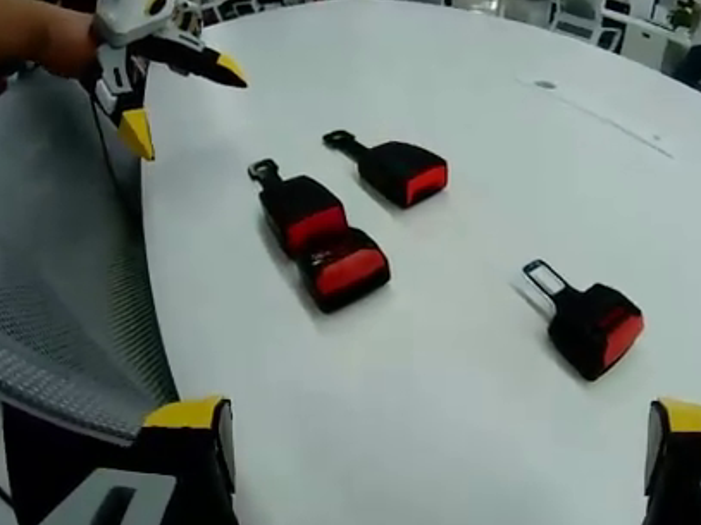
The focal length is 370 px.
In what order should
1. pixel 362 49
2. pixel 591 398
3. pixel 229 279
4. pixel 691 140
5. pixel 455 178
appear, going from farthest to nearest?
pixel 362 49, pixel 691 140, pixel 455 178, pixel 229 279, pixel 591 398

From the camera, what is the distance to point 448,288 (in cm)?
24.1

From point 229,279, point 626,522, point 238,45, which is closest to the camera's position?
point 626,522

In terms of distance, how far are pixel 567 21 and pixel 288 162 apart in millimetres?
3453

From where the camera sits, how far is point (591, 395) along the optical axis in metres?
0.170

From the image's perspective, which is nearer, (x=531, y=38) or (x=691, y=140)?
(x=691, y=140)

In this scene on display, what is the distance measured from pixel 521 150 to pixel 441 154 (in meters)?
0.098

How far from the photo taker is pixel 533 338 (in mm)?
205

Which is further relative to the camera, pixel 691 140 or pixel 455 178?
pixel 691 140

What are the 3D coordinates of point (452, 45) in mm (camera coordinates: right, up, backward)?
(202, 477, -675)

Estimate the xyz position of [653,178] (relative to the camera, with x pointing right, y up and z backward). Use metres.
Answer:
(0.371, 0.107, -0.330)

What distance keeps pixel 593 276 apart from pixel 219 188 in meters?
0.353

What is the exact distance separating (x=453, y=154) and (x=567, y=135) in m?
0.188

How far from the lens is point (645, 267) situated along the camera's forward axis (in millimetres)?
232

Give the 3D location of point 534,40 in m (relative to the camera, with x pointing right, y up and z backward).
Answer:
(0.464, 0.603, -0.754)

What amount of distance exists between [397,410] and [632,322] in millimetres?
151

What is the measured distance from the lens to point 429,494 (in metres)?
0.149

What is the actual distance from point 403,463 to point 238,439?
0.090 m

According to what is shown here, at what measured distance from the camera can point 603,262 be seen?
0.794 ft

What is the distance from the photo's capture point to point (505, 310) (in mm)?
223

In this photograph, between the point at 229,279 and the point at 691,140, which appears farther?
the point at 691,140

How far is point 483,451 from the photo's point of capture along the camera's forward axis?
0.160 metres

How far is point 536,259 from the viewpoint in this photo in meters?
0.253
